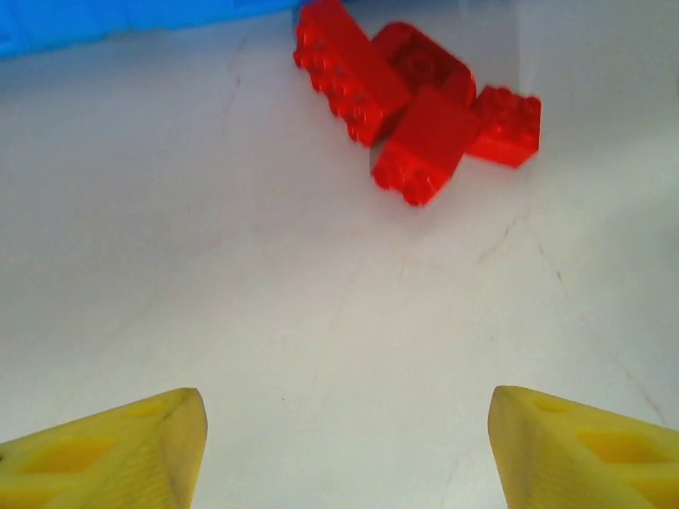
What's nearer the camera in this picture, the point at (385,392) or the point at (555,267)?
the point at (385,392)
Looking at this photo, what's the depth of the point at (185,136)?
19.5cm
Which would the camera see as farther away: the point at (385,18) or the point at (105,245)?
the point at (385,18)
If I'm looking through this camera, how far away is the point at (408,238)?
20.1cm
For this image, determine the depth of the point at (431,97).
18.8cm
